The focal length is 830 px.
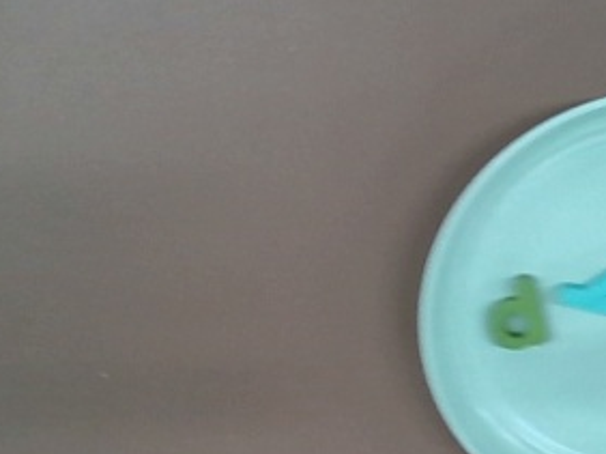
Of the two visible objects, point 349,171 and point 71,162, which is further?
point 71,162

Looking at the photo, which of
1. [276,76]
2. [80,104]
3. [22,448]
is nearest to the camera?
[276,76]

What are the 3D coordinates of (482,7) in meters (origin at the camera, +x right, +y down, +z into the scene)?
(0.074, -0.089, 0.345)

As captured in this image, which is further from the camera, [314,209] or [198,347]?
[198,347]

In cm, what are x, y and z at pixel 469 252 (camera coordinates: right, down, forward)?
(7.2, 1.1, 35.6)

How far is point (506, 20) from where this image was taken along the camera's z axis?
34.3 cm

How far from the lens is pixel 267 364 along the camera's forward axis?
16.11 inches

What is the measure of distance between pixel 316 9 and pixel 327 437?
0.202m

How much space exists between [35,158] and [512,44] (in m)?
0.225

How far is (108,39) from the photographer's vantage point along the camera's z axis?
0.388m

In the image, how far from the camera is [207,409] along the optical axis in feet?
1.391

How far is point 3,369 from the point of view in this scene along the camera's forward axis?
1.467ft

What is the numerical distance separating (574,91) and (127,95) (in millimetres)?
196

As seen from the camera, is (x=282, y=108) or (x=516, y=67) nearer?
(x=516, y=67)

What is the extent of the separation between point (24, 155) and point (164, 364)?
0.388 ft

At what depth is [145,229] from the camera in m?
0.407

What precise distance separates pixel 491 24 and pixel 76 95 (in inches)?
7.38

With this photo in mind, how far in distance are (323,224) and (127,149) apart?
9.6cm

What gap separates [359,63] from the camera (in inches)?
14.27

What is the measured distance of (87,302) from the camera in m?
0.424

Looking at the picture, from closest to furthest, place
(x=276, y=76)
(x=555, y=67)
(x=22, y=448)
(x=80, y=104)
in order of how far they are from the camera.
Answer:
(x=555, y=67)
(x=276, y=76)
(x=80, y=104)
(x=22, y=448)

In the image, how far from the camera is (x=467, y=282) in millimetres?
362

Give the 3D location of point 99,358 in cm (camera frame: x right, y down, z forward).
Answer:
(-10.2, 6.7, 43.1)
